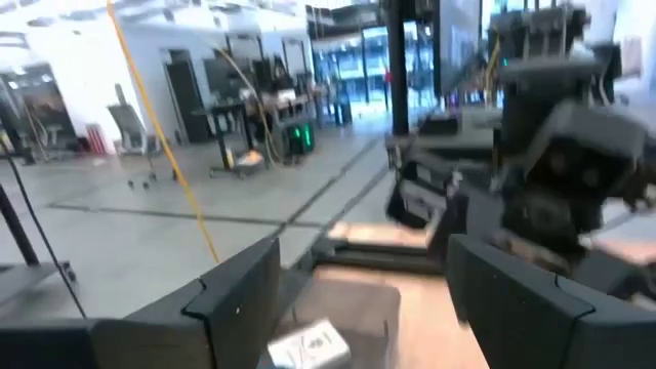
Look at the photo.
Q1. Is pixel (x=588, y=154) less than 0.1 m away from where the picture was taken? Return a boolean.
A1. false

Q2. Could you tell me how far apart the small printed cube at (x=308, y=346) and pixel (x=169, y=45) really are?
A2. approximately 5.99 m

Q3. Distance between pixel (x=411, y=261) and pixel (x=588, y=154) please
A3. approximately 0.45 m

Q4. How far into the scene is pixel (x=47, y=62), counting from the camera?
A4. approximately 5.28 m

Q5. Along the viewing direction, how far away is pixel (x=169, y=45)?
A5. approximately 5.25 m

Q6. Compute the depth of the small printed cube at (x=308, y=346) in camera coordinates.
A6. approximately 0.43 m

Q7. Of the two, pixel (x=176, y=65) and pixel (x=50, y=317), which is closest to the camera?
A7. pixel (x=50, y=317)

